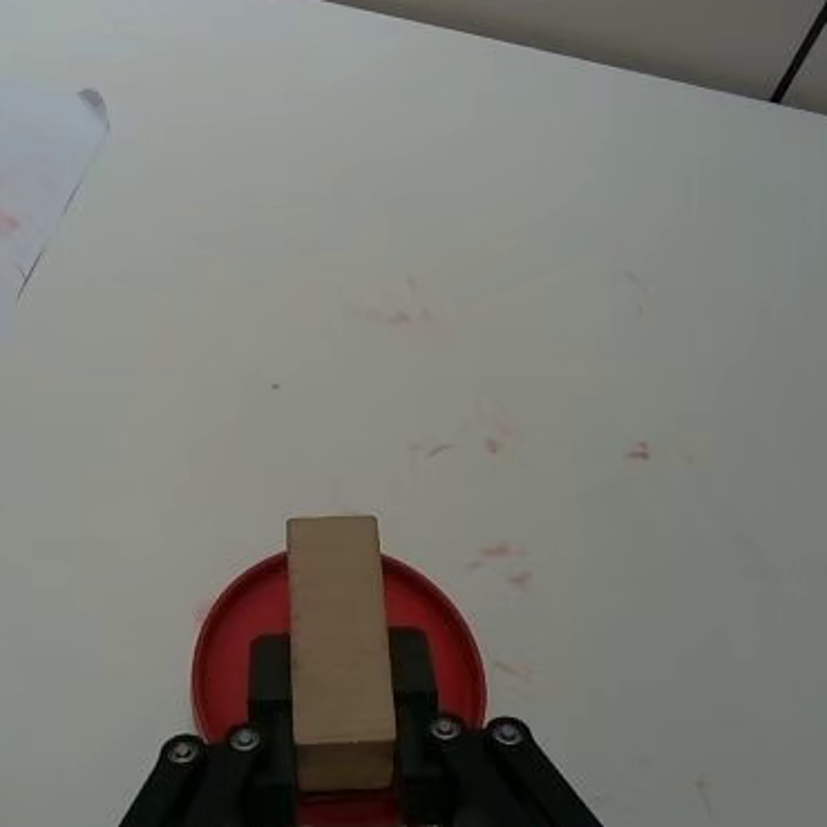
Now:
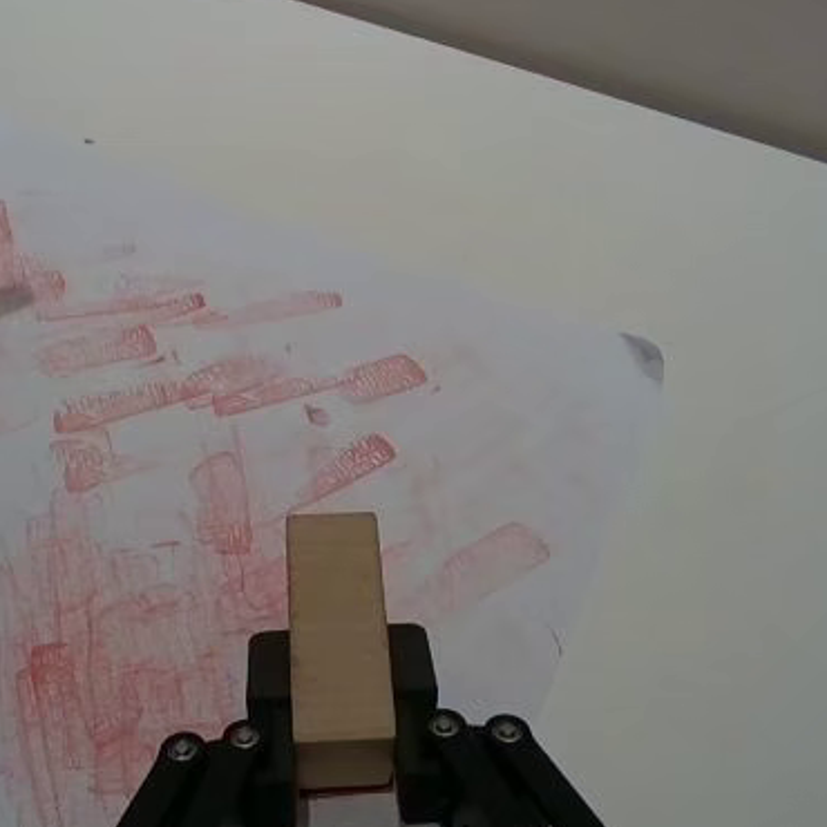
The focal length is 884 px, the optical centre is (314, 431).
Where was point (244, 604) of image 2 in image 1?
out of view
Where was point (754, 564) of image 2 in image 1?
[169, 213]
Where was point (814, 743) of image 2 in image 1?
[202, 299]
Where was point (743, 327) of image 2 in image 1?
[171, 83]
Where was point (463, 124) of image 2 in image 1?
out of view
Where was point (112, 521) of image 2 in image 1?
out of view
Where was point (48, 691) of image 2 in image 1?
out of view
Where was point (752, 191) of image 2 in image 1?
[185, 2]
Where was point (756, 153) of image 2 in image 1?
out of view
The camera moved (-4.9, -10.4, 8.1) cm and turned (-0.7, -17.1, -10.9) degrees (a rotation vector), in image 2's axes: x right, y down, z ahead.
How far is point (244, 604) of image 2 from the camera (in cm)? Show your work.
In image 1: out of view, so can't triangulate
Depth by eye ≈ 19.6 cm
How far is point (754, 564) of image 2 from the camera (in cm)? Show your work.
In image 1: (169, 213)
Lens distortion: small
Corrected for the turn = (169, 213) rotated by (0.7, 17.1, 10.9) degrees = (479, 202)
Parallax in y = 202 - 564 = -362 px
Pixels from centre = 202 - 431 = -229 px
Depth = (focal length · move down - pixels from centre · move ahead) / parallax = (884 · (-10.4) - (-229) · 8.1) / (-362) = (-9193.6 - (-1854.9)) / (-362) = -7338.7 / (-362) = 20.3 cm
